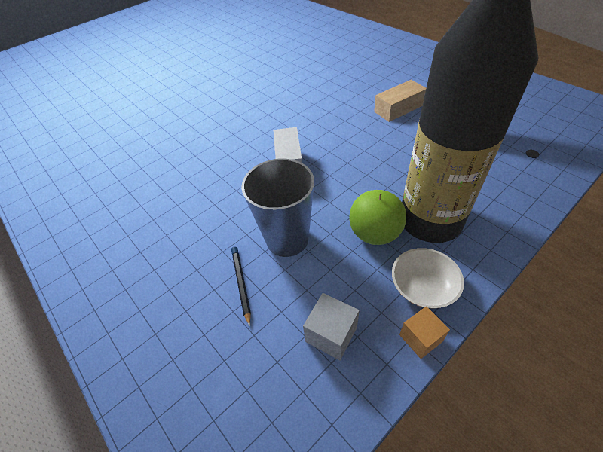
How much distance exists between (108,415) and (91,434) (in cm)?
25.1

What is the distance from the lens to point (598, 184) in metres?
1.605

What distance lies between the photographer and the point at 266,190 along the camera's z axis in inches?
18.19

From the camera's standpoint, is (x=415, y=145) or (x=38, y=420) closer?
(x=415, y=145)

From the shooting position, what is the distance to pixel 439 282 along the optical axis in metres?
0.434

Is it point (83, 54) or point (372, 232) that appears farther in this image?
point (83, 54)

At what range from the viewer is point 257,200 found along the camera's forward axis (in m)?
0.455

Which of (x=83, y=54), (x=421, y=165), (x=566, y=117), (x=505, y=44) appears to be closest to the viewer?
(x=505, y=44)

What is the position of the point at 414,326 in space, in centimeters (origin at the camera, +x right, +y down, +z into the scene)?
(11.8, 10.5, 37.2)

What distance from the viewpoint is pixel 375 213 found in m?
0.434

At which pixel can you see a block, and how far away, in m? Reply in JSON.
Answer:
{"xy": [331, 325], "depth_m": 0.367}

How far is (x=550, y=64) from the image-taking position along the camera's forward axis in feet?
7.475

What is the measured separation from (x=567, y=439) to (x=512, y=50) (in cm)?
119.4

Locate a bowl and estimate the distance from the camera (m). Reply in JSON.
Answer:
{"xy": [427, 278], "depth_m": 0.439}

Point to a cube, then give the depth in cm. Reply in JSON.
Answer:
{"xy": [423, 331], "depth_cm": 36.7}

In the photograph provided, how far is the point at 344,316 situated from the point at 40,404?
1.415ft

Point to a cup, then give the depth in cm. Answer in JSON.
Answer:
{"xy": [281, 191], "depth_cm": 47.2}

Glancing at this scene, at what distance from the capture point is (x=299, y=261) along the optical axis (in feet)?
1.554

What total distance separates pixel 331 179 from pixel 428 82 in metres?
0.239

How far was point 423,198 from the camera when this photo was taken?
42.9cm

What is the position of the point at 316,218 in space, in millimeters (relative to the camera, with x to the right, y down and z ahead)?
(21, -10, 518)
